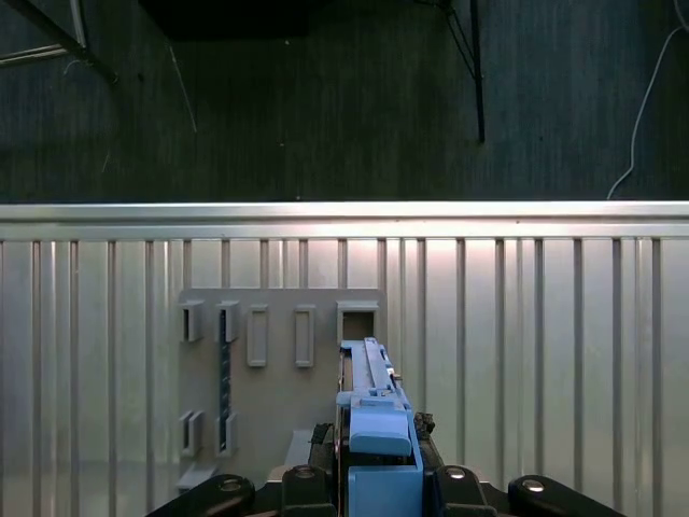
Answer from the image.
I'm wondering how far the grey holder plate seen at (279,345) is from the slatted table seen at (539,323).
26.3 cm.
Estimate depth: the grey holder plate seen at (279,345).
42.1 cm.
Give me the range from the camera to pixel (127,144).
126.4 cm.
How far away does the slatted table seen at (539,323) sit from the point where this was shot?
42.9 cm.
How far is pixel (437,396) from pixel (387,442)?
33.1 cm.
Quick check: how far is pixel (475,427) from pixel (18,224)?
51.6 cm.
